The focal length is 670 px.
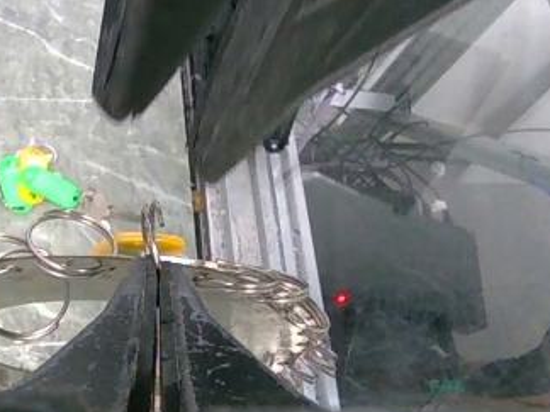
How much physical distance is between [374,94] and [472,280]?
0.208 m

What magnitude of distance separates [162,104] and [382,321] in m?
0.259

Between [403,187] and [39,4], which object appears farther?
[403,187]

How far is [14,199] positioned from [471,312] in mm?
394

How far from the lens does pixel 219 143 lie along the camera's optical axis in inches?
5.02

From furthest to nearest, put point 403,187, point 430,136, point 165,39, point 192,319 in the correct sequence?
point 430,136 > point 403,187 > point 165,39 > point 192,319

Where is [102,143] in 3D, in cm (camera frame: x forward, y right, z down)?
(53.1, -14.1, -5.2)

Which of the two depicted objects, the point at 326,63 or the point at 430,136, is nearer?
the point at 326,63

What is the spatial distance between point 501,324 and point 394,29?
51.5cm

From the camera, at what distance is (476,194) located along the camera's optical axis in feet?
2.241

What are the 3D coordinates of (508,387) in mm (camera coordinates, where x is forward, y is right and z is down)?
(582, 188, 148)

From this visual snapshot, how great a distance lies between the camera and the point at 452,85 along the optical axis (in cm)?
75.1

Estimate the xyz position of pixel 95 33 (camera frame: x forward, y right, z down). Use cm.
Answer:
(58.3, -16.1, -15.7)

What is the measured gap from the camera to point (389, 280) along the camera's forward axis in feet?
1.924

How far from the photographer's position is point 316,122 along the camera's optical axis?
64.3 cm

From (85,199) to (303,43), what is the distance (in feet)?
1.314

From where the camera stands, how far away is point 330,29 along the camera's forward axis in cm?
13.8

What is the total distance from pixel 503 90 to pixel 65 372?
0.769m

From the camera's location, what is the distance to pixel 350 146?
648 mm

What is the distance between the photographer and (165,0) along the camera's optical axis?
0.446 ft

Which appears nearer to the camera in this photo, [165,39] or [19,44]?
[165,39]

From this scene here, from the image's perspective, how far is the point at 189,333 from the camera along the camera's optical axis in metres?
0.098

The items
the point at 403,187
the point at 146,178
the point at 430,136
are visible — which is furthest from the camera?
the point at 430,136
